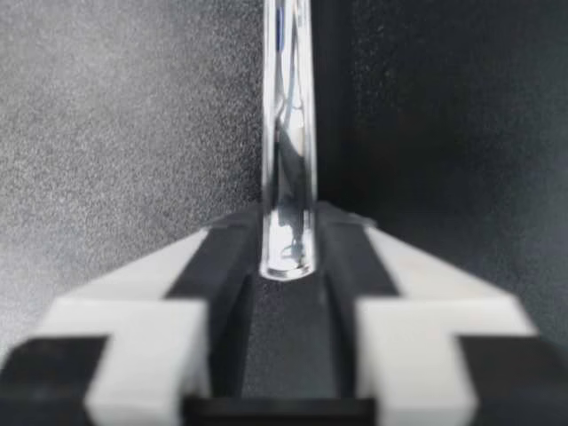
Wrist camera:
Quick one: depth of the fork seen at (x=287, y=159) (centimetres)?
14.5 cm.
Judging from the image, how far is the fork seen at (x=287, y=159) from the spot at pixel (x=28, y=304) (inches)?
4.3 in.
